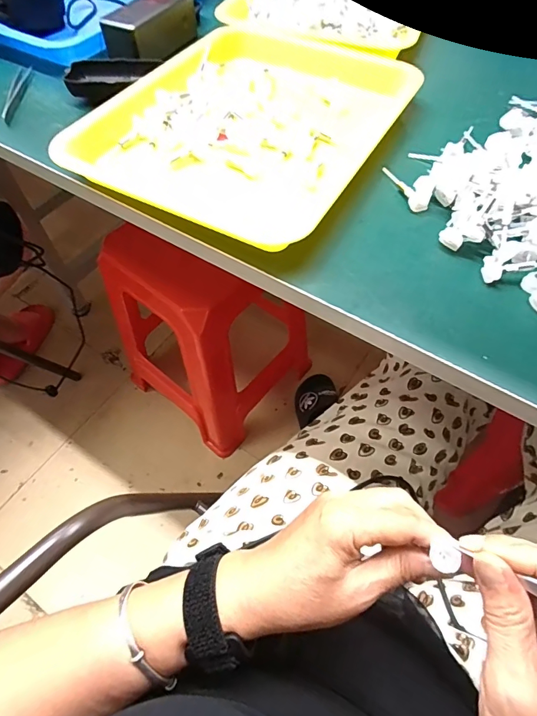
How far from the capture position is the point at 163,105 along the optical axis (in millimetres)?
431

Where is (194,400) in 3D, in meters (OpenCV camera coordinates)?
(-0.157, 0.089, 0.874)

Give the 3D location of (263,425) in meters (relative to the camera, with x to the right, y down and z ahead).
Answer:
(-0.013, 0.172, 1.055)

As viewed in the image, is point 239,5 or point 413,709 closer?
point 413,709

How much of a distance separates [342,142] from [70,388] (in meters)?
1.000

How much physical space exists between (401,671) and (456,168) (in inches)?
16.89

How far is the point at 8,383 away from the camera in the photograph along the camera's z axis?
114.7 centimetres

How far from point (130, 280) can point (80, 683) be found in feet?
1.985

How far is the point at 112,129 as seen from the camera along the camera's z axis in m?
0.412

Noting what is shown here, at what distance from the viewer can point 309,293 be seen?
32.2cm

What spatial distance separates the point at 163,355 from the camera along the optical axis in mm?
1185

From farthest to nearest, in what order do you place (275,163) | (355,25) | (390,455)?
(355,25) → (390,455) → (275,163)

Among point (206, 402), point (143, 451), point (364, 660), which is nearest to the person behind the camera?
point (364, 660)

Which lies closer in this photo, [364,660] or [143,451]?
[364,660]

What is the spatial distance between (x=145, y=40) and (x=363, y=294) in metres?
0.435

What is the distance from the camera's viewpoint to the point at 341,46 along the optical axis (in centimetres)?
51.0

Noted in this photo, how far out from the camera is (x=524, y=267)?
0.319 meters

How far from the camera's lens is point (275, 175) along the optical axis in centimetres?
39.6

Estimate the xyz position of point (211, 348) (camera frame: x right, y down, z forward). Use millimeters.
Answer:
(-101, -17, 726)

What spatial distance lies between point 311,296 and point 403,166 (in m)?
0.188

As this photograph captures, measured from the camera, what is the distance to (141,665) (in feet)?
0.804

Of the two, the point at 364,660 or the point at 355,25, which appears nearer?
the point at 364,660

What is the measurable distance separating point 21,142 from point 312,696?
1.889ft
